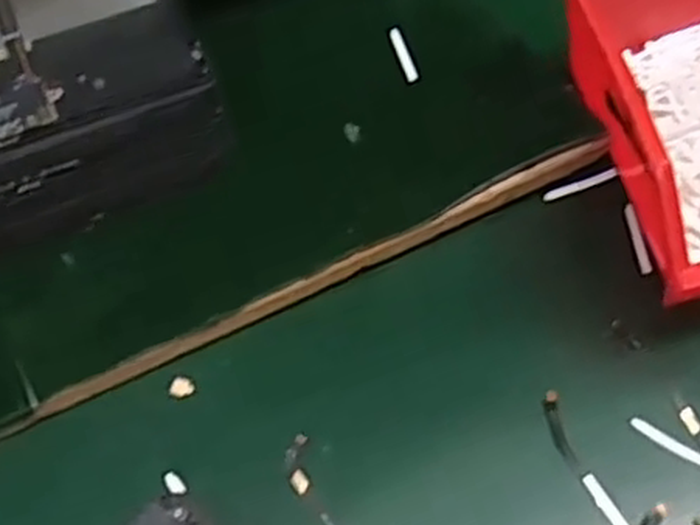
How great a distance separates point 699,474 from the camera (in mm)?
294

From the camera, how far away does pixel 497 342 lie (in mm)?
317

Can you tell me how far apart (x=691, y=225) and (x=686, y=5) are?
10.9cm

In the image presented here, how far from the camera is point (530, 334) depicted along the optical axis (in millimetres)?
318

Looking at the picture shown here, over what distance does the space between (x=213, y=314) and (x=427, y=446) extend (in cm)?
8.8

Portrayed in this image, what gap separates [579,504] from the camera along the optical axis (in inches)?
11.49

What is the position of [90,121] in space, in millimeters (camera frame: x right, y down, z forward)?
(-90, -49, 316)

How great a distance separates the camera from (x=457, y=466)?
0.299 meters

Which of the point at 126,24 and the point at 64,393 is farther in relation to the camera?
the point at 126,24

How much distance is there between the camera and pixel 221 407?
0.312 metres

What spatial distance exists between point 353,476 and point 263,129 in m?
0.139

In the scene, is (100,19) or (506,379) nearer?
(506,379)

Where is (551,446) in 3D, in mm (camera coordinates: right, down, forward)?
(67, 61, 301)

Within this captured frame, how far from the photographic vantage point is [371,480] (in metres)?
0.297

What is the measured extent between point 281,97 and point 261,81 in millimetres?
11

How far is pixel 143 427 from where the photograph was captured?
0.309 metres

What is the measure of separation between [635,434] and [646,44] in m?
0.176

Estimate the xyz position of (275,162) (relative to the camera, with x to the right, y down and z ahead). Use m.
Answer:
(-0.029, -0.039, 0.348)

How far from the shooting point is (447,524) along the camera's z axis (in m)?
0.290

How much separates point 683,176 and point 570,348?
0.086 meters
